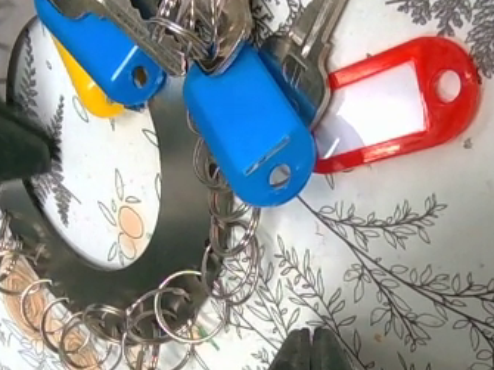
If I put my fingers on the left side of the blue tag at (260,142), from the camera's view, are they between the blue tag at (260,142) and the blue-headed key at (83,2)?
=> yes
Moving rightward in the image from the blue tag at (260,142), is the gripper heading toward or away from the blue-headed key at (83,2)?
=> away from
